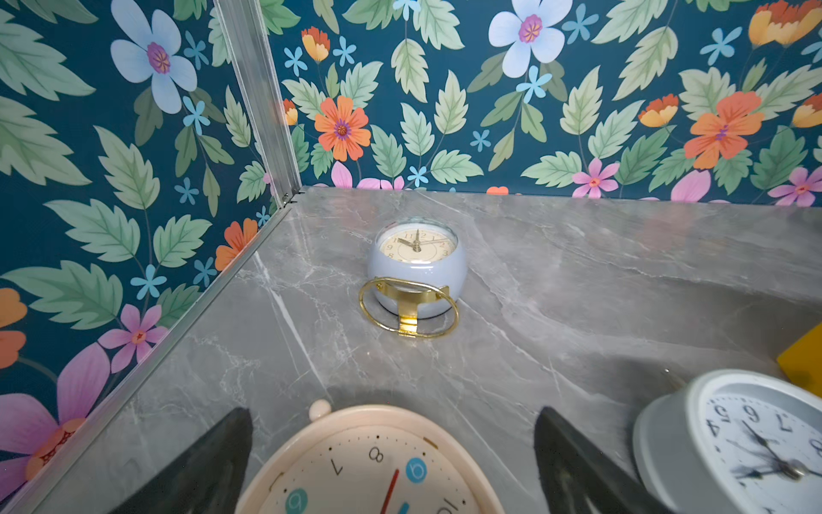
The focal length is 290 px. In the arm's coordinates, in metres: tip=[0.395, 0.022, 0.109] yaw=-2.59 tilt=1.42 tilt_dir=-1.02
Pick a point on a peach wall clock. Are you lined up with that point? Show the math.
Peach wall clock: pixel (369, 458)
Spot straight below the gripper: (401, 505)
Error right in the picture ≈ -0.017 m
Error up in the picture ≈ 0.019 m
Picture right, in the arm's axes = (cos(yaw), sin(yaw)) = (cos(-2.59), sin(-2.59)) = (-0.852, -0.524)
Picture up, in the arm's axes = (-sin(yaw), cos(yaw)) = (0.524, -0.852)
Move = error right · picture right + error up · picture up = -0.017 · (-0.852, -0.524) + 0.019 · (0.524, -0.852) = (0.024, -0.007) m
New position = tip + move = (0.395, 0.022) + (0.024, -0.007) = (0.419, 0.015) m
Length of the move = √(0.024² + (-0.007)²) = 0.025 m
Lined up (within 0.02 m)? 0.025 ≥ 0.02, so no
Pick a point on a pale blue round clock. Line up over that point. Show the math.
Pale blue round clock: pixel (416, 263)
Spot straight below the gripper: (401, 505)
Error right in the picture ≈ 0.017 m
Error up in the picture ≈ 0.141 m
Picture right, in the arm's axes = (cos(yaw), sin(yaw)) = (cos(-2.59), sin(-2.59)) = (-0.852, -0.524)
Picture up, in the arm's axes = (-sin(yaw), cos(yaw)) = (0.524, -0.852)
Move = error right · picture right + error up · picture up = 0.017 · (-0.852, -0.524) + 0.141 · (0.524, -0.852) = (0.059, -0.129) m
New position = tip + move = (0.395, 0.022) + (0.059, -0.129) = (0.454, -0.107) m
Length of the move = √(0.059² + (-0.129)²) = 0.142 m
Lined up to begin with (within 0.02 m)? 0.142 ≥ 0.02, so no
